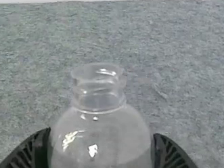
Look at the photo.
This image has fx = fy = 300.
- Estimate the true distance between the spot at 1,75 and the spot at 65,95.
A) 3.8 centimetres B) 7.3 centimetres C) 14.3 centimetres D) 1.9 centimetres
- B
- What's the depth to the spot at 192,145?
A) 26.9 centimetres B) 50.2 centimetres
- A
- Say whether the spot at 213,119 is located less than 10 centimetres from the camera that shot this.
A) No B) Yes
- A
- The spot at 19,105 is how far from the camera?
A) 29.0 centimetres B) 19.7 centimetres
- A
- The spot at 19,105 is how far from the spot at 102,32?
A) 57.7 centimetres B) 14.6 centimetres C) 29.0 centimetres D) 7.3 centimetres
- B
